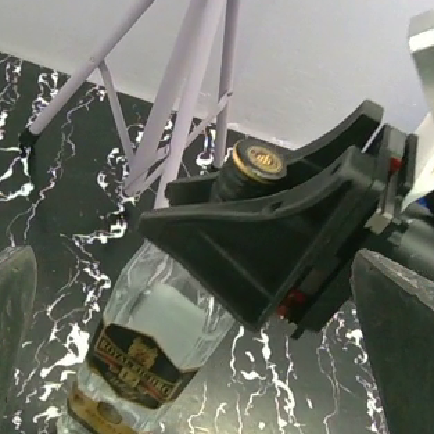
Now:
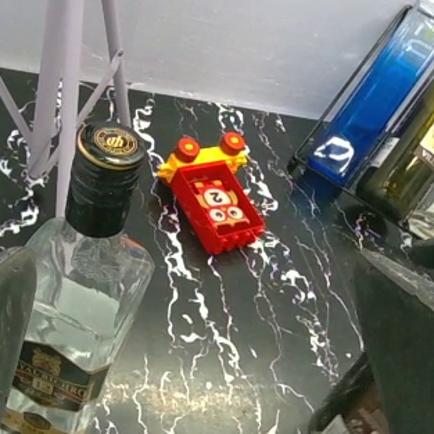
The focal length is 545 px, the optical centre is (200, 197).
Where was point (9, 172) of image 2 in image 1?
[105, 186]
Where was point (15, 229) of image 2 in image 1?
[103, 239]
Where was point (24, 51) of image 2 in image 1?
[137, 79]
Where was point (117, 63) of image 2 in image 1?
[224, 102]
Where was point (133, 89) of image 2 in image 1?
[230, 129]
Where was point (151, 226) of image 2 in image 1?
hidden
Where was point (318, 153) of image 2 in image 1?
hidden
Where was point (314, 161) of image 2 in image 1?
hidden
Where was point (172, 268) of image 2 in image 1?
hidden
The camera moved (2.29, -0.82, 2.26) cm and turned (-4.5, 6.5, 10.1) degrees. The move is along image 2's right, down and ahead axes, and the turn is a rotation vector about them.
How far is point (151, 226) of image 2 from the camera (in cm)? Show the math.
In image 1: hidden, so can't triangulate
Depth ~ 58.7 cm
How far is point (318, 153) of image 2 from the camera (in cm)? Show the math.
In image 1: hidden, so can't triangulate
Depth ~ 69.9 cm
